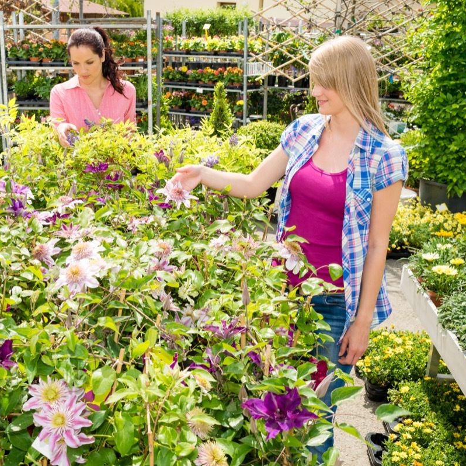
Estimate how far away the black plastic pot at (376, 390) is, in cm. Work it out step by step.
Edges: (364, 386), (389, 386)
Actual size ≈ 13.7 cm
Apparent size = 389 - 364 = 25 px
Focal length ≈ 590 px
Distance from the camera = focal length · actual size / apparent size = 590 · 13.7 / 25 = 323.3 cm
